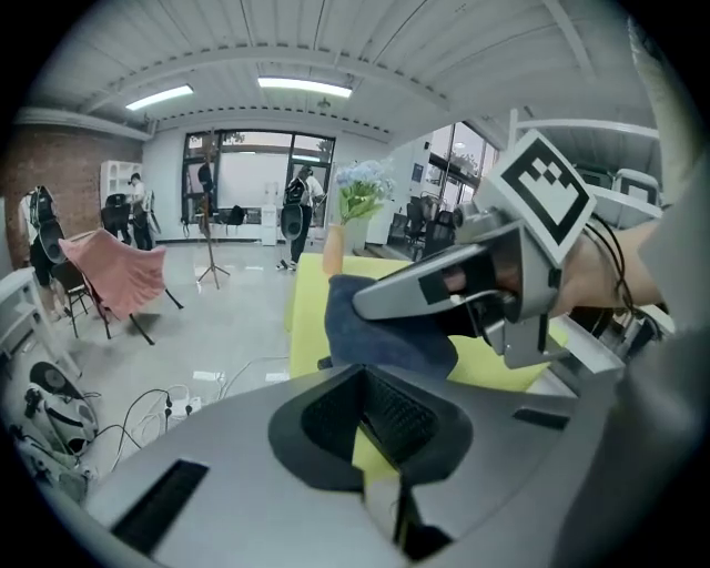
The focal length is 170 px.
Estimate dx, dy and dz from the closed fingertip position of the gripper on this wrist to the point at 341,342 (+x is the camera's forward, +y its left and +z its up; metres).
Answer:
(0.027, 0.023, 0.004)

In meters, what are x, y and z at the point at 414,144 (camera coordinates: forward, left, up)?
(3.443, -1.402, 3.539)

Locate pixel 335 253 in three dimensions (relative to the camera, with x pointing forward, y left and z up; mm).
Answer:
(427, 61, 78)

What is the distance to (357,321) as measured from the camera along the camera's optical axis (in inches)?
5.47

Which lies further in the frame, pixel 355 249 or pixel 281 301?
pixel 355 249

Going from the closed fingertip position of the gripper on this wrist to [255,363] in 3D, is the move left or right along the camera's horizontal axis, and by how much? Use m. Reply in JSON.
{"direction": "left", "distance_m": 0.681}

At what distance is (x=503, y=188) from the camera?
97 mm

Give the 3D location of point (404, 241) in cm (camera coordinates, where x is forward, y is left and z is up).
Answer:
(412.7, -115.0, 107.7)

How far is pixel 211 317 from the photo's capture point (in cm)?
117.1

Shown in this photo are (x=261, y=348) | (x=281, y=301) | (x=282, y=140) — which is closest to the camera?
(x=261, y=348)

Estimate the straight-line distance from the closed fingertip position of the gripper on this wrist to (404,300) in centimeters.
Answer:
4.9

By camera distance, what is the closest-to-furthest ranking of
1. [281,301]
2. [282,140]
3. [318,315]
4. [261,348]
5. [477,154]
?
[318,315] < [261,348] < [281,301] < [282,140] < [477,154]

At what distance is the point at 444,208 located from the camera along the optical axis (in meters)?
4.684

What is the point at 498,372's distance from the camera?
0.199 metres

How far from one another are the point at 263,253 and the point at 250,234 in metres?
0.969

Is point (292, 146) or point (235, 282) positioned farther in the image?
point (292, 146)

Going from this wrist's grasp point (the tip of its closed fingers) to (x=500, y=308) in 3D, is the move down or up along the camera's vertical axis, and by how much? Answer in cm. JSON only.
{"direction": "up", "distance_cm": 3.4}

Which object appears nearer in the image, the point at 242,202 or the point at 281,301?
the point at 281,301

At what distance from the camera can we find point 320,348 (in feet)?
0.682

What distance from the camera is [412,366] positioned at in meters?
0.122

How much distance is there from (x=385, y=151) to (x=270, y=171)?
8.935ft

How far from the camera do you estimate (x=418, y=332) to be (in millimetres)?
135

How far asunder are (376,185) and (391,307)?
0.292 meters

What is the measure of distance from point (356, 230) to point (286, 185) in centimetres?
193.8

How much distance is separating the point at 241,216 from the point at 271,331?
10.842 ft

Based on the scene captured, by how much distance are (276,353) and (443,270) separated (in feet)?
4.057

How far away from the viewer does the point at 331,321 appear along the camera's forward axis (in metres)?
0.148
